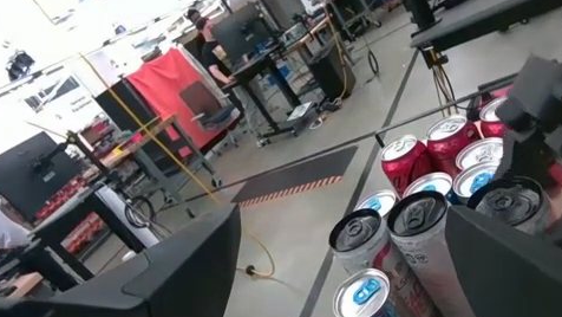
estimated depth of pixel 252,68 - 4.20 m
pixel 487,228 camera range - 0.08 m
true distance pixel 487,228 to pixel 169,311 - 0.07 m
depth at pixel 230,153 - 5.41 m
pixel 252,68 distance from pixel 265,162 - 1.04 m
